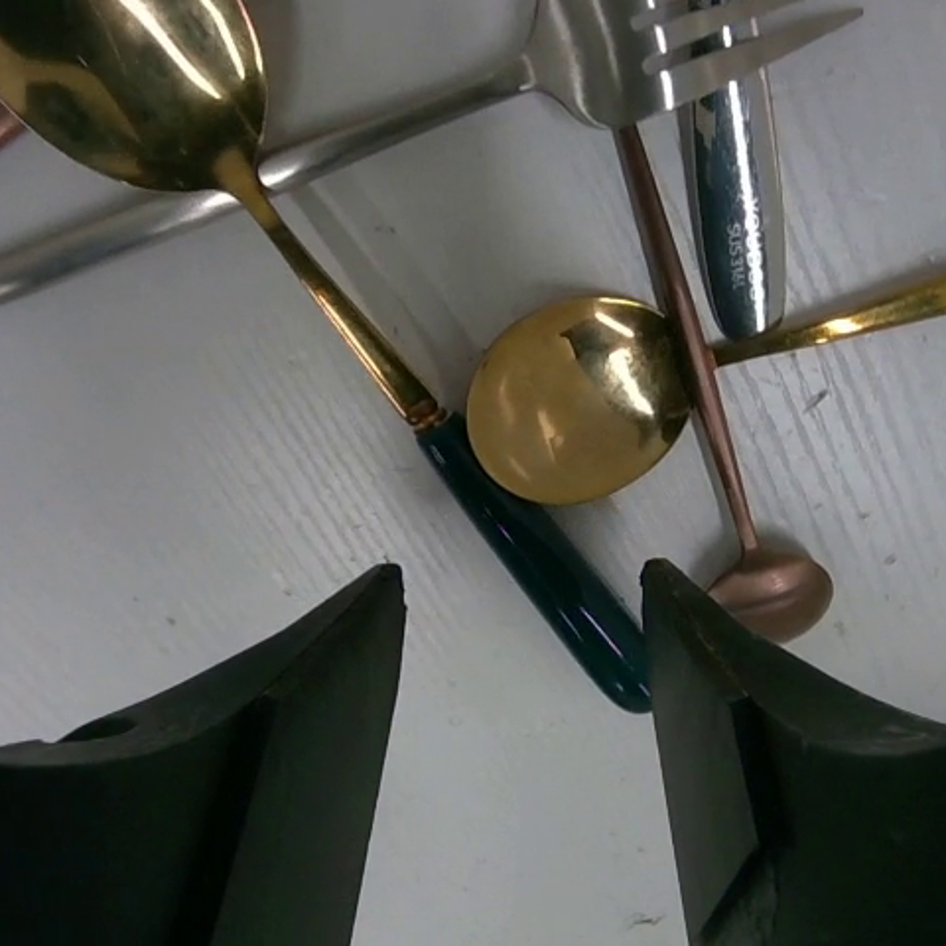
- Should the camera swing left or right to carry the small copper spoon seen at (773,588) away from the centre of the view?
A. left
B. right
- A.
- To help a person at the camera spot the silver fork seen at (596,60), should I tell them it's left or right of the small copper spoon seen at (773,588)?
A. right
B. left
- B.
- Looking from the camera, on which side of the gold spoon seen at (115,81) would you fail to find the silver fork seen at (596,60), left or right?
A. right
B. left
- B.
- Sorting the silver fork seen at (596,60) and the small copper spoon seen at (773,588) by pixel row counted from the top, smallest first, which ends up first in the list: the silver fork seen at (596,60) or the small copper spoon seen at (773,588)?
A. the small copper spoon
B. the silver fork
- B.
